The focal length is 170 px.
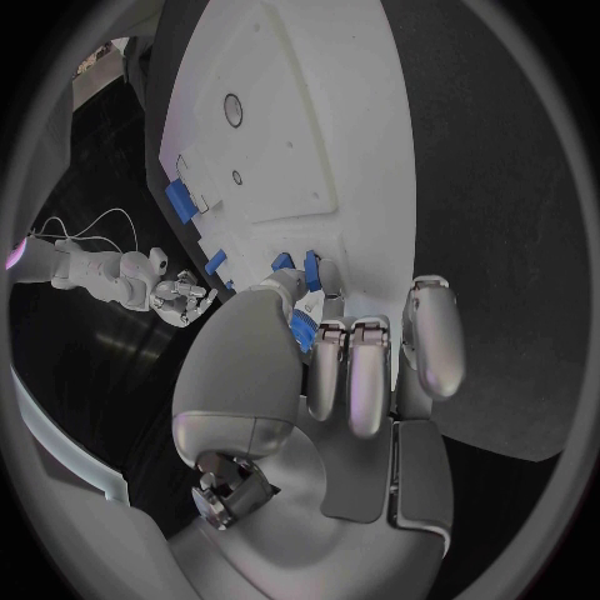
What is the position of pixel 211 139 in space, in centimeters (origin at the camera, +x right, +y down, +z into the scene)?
(-8.6, -12.4, 12.2)

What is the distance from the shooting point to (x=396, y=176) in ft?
0.242

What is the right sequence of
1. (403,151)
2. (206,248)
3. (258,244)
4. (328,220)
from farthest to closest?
(206,248) → (258,244) → (328,220) → (403,151)

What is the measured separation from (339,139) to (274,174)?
0.171ft

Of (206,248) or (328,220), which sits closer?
(328,220)

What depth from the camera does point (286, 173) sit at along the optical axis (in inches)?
4.07

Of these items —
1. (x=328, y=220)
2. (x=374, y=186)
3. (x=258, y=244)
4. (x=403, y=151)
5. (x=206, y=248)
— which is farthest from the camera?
(x=206, y=248)

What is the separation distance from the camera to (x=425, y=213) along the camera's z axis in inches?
3.04

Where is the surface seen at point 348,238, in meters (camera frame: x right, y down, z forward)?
(0.033, -0.036, 0.118)

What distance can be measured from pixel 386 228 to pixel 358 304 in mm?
72

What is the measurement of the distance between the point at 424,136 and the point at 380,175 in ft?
0.097

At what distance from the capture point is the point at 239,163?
0.402 feet

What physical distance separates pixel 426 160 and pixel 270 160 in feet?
0.319

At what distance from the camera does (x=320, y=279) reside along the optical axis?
0.134 m

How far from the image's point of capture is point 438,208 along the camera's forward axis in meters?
0.071

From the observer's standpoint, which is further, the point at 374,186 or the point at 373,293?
the point at 373,293

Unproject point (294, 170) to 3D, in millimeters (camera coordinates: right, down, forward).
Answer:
(-5, -68, 99)

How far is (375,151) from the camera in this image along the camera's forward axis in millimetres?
72

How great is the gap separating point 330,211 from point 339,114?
0.049 meters

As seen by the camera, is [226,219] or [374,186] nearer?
[374,186]

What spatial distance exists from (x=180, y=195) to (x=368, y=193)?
282 millimetres

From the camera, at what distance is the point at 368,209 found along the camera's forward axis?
0.096 metres

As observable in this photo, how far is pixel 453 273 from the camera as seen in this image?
0.277ft
